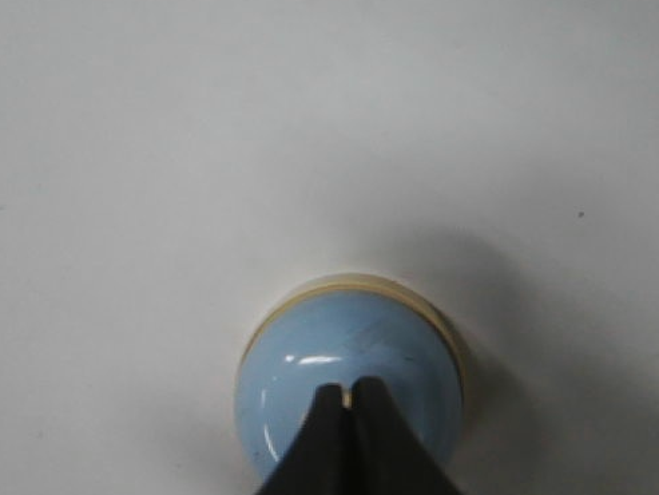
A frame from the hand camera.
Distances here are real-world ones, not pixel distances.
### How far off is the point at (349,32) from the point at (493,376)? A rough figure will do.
Close to 9 cm.

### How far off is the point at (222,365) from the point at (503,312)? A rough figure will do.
Close to 7 cm.

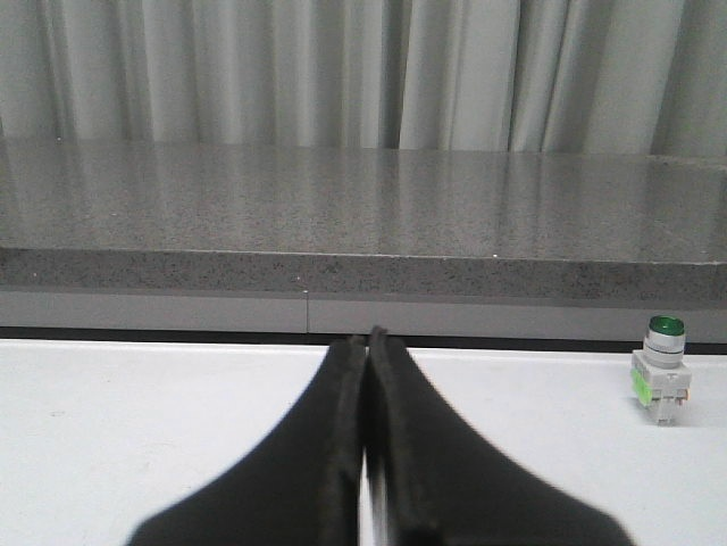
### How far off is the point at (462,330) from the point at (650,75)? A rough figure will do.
Close to 86 cm.

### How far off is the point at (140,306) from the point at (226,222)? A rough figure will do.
Close to 12 cm.

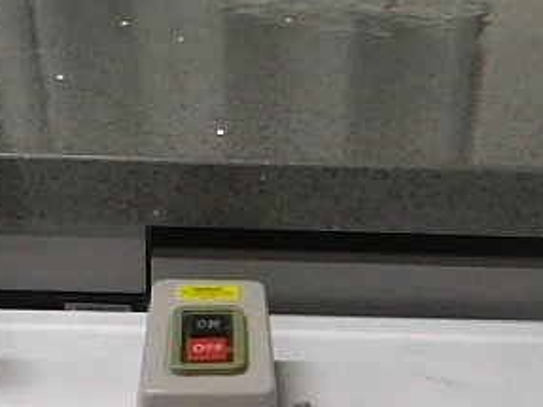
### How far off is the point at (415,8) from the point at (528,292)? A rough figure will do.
Close to 47 cm.

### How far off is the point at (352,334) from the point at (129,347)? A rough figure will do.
Close to 12 cm.

